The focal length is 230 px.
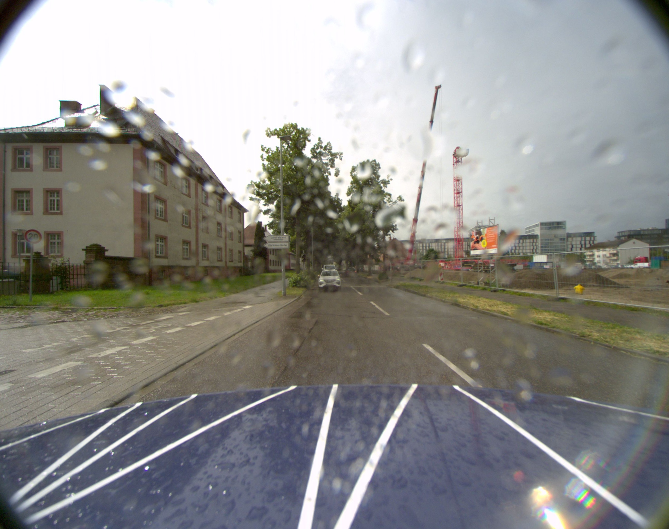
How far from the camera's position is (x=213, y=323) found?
701cm

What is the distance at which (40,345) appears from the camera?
5.17m

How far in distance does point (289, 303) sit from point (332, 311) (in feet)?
9.29

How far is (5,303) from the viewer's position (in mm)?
9693

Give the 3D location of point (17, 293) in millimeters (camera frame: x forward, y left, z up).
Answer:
(11313, 15319, -1247)

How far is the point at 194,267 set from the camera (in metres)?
25.4

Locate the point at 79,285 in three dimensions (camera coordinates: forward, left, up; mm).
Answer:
(18129, 19802, -1443)

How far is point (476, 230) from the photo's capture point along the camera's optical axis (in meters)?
18.9

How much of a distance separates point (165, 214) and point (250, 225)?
141 feet

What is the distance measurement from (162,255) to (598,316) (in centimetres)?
2739

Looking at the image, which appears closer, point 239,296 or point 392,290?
point 239,296

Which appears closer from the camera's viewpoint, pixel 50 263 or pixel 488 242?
pixel 50 263

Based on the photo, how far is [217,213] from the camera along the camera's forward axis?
3118 centimetres

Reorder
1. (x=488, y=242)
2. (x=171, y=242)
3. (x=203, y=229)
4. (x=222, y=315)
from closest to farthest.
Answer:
(x=222, y=315) < (x=488, y=242) < (x=171, y=242) < (x=203, y=229)

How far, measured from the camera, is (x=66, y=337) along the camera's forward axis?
588 cm

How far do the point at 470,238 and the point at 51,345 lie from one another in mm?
23028

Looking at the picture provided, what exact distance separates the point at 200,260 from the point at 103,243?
352 inches

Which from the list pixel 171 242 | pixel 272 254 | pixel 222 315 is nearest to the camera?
pixel 222 315

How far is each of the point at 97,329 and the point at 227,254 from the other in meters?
28.9

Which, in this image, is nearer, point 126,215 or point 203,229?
point 126,215

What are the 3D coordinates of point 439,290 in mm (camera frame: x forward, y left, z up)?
(14380, -6364, -1461)

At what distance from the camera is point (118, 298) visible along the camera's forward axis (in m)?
11.3

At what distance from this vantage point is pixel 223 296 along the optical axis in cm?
1293
